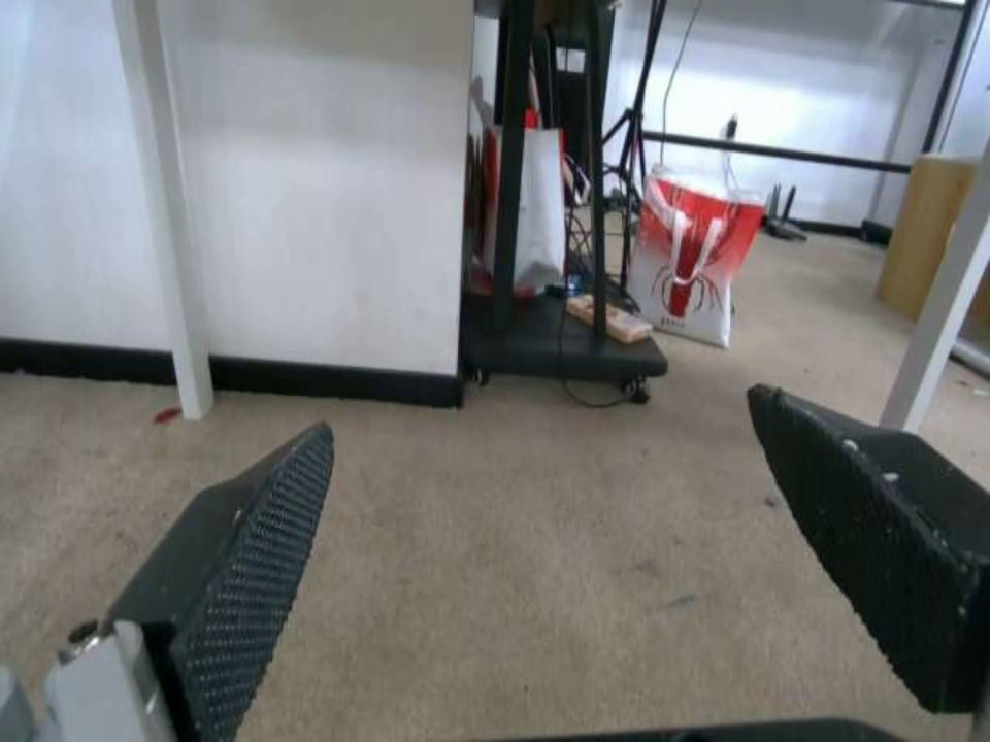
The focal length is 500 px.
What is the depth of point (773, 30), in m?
2.588
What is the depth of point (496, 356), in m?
0.948
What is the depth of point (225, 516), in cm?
8.2
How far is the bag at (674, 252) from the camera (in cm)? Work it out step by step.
Physical size ≈ 25.2 cm
Opposite edges: (635, 242), (738, 269)
Size in the image = sqrt((738 - 635)^2 + (269 - 242)^2) = 106 px
Depth = focal length * physical size / size in the image = 500 * 25.2 / 106 = 118.9 cm
